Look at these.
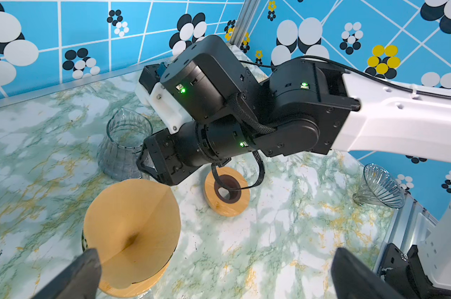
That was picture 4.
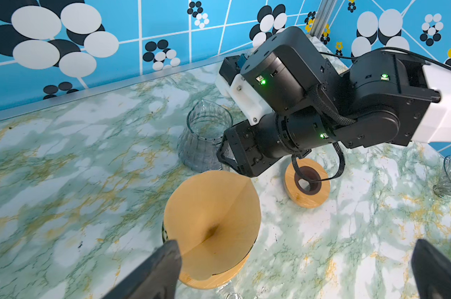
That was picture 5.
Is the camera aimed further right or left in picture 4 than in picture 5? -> Right
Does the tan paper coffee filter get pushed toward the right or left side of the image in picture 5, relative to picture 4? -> Right
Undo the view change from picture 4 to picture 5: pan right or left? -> Right
